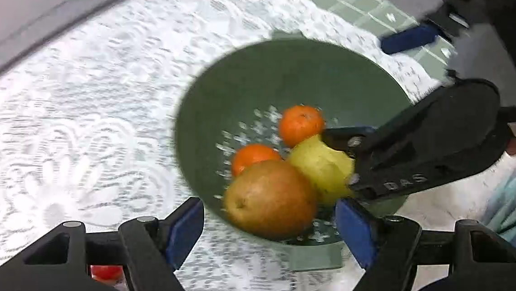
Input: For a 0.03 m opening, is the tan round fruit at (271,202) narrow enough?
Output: no
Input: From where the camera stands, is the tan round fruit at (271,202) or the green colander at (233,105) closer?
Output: tan round fruit
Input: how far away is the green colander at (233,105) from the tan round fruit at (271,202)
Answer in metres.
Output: 0.139
